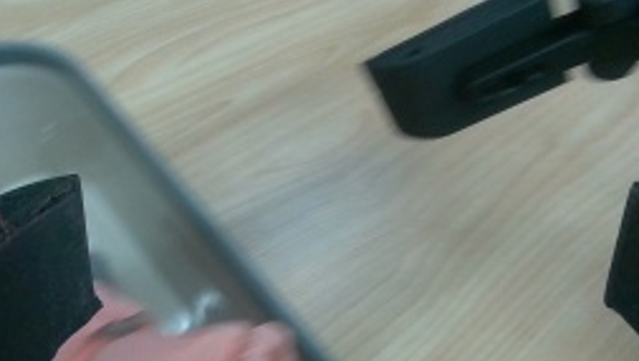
Query: checking depth order, the spot at (x=271, y=145) or the spot at (x=274, y=316) nearer the camera?
Result: spot at (x=274, y=316)
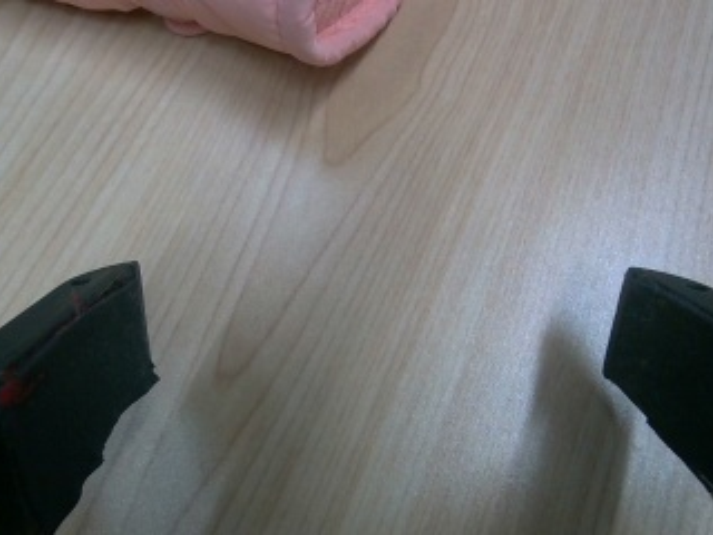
Query: checking depth order, the spot at (x=667, y=475) or the spot at (x=453, y=59) nearer the camera?
Result: spot at (x=667, y=475)
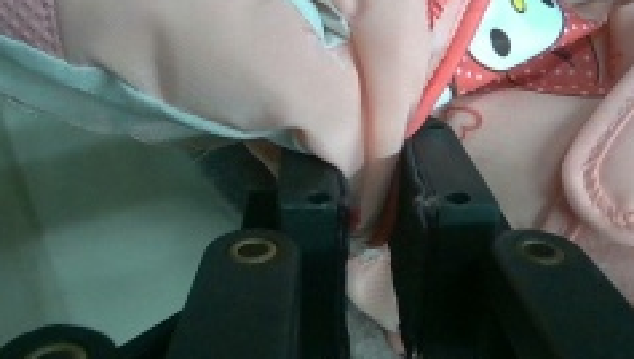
Query: checking depth order, the spot at (x=536, y=12) or the spot at (x=458, y=298) nearer the camera?
Result: spot at (x=458, y=298)
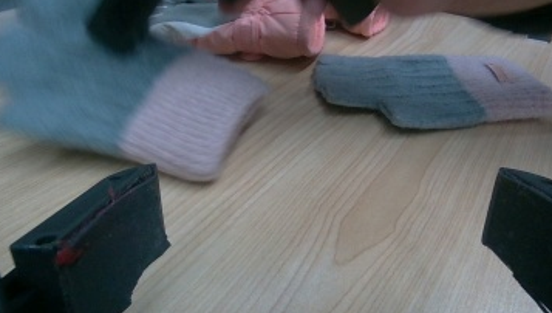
Query: checking depth order, the spot at (x=96, y=268) or the spot at (x=367, y=39) nearer the camera?
Result: spot at (x=96, y=268)
